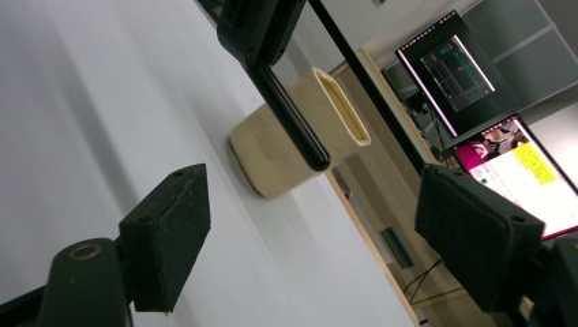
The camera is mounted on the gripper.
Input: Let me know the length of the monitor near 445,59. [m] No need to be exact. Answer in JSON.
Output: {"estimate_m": 0.60}
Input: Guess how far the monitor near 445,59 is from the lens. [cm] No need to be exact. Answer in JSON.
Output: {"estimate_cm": 162}
